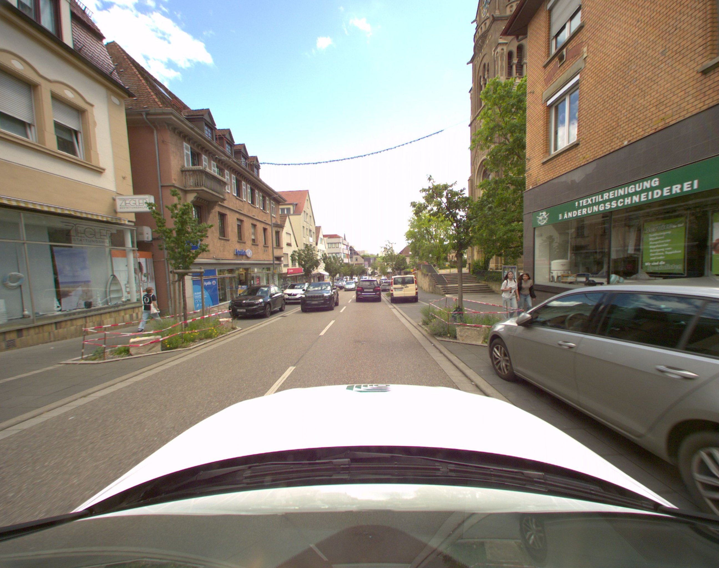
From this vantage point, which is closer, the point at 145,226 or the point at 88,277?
the point at 88,277

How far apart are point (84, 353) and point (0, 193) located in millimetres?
4605

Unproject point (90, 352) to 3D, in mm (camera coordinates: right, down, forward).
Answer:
(-6653, 1675, 6531)

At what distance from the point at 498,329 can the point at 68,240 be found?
14.8 metres

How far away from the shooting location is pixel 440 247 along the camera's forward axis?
159ft

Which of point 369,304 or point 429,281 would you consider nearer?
point 369,304

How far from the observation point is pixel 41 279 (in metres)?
8.18

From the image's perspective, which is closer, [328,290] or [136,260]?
[136,260]

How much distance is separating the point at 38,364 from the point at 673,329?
996 cm

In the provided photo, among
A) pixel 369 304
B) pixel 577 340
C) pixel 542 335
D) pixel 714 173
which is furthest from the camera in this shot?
pixel 369 304

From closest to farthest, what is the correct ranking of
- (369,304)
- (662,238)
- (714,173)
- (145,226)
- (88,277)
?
1. (714,173)
2. (662,238)
3. (88,277)
4. (145,226)
5. (369,304)

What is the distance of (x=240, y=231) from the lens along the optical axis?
2001cm

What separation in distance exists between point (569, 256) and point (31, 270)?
1696 cm

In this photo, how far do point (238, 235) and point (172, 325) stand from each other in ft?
46.0

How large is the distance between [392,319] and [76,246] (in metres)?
10.9

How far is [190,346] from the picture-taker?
23.2 feet

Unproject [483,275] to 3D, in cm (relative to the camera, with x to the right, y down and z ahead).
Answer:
(1147, -68, 2599)

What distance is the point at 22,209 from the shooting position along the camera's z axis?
7.34 metres

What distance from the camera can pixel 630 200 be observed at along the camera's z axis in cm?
634

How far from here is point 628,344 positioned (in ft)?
6.87

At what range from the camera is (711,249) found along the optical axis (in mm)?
5336

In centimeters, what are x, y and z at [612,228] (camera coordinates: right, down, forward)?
(757, -162, 822)

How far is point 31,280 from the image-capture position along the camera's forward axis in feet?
25.6
